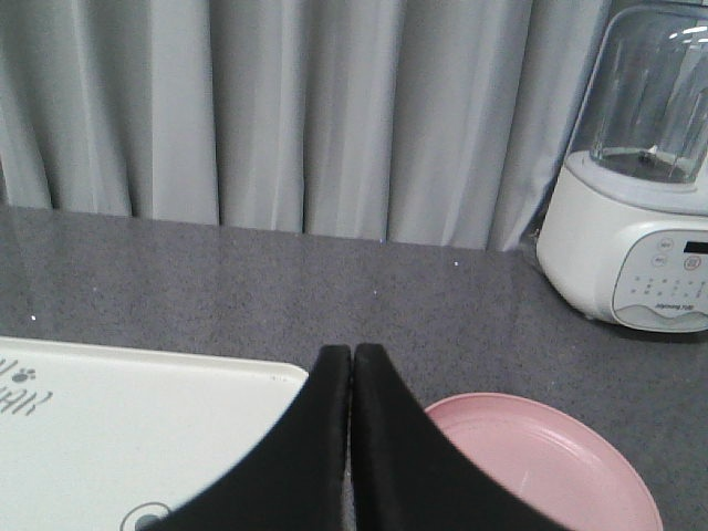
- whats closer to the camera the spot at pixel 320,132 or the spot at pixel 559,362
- The spot at pixel 559,362
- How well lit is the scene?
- Evenly and fairly brightly lit
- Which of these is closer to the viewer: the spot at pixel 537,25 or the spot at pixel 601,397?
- The spot at pixel 601,397
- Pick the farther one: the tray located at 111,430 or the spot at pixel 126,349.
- The spot at pixel 126,349
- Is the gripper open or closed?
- The gripper is closed, with its black fingers together.
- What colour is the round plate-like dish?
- The round dish is pink.
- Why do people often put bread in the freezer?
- Freezing bread keeps it from going mouldy so it lasts longer.
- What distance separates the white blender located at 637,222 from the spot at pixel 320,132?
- ~41.8 centimetres
